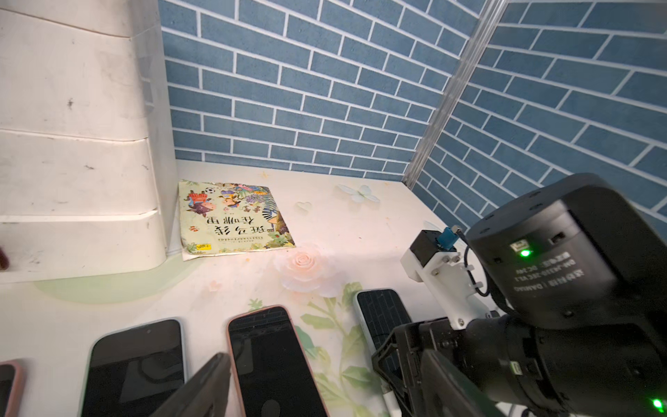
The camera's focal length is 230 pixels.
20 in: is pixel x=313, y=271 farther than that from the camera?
no

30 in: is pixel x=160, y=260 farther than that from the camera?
no

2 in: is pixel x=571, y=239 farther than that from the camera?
yes

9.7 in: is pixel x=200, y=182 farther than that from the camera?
yes

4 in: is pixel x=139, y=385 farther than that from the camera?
yes

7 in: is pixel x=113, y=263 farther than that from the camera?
yes

